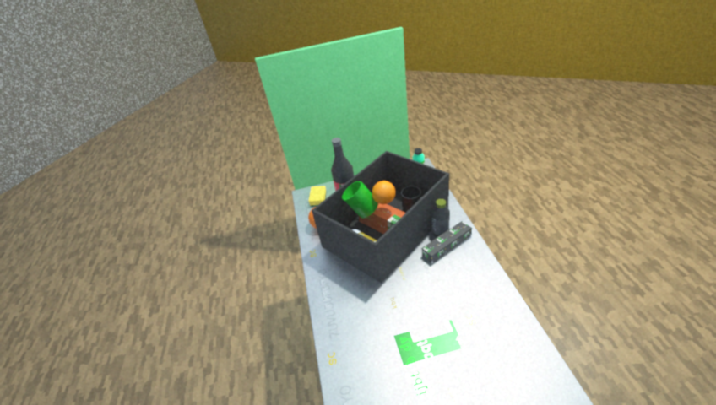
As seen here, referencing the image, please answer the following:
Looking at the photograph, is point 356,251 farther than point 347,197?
No

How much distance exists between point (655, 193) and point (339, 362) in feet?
7.363

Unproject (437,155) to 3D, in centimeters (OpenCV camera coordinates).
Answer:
(58.4, -34.3, 284.8)

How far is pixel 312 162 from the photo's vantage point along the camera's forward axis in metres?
1.878

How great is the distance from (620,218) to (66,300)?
3.192 metres

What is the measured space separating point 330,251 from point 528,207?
1.522 meters

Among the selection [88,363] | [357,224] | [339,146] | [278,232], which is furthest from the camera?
[278,232]

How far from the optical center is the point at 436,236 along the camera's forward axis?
1283mm

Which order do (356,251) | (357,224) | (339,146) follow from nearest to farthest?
1. (356,251)
2. (339,146)
3. (357,224)

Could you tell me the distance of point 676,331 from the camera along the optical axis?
1661mm

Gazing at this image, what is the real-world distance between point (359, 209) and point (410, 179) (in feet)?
0.843

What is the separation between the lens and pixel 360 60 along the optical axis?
5.311 ft

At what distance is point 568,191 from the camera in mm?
2390

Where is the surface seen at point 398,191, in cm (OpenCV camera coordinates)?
(15.6, -4.0, 148.3)

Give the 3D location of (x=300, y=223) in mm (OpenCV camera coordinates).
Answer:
(-212, 76, 1428)

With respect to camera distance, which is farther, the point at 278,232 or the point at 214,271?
the point at 278,232

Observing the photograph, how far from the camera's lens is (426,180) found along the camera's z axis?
52.80 inches

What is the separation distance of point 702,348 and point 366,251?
1535 millimetres

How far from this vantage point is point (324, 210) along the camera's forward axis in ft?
4.102

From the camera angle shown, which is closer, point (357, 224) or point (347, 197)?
point (347, 197)

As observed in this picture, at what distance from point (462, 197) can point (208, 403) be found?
1.779m

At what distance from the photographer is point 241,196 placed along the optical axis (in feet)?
9.158

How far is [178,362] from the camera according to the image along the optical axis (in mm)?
1862
